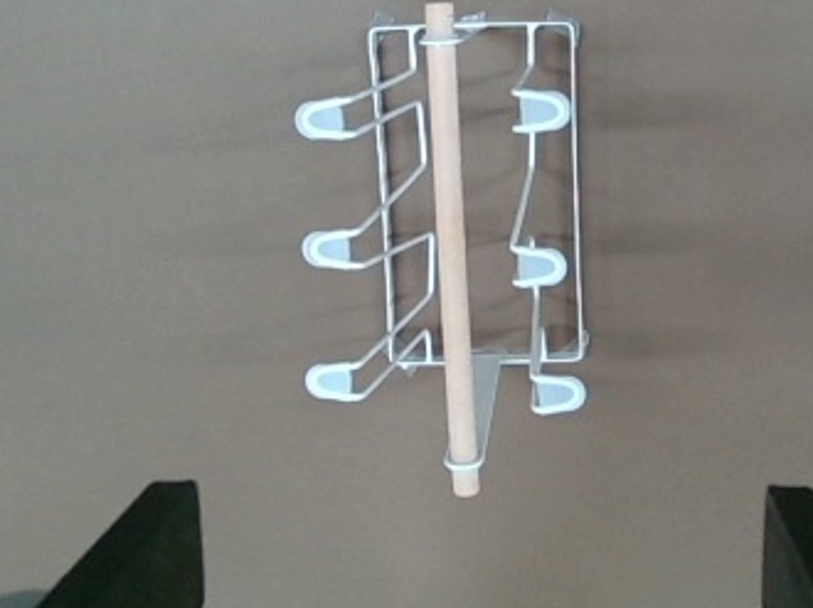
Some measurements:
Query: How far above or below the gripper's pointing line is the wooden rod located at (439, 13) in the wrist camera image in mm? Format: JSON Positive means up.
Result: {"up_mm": 116}
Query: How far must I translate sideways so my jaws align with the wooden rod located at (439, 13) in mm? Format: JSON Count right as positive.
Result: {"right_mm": -38}
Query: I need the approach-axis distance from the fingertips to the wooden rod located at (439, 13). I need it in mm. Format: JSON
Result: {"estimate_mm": 291}
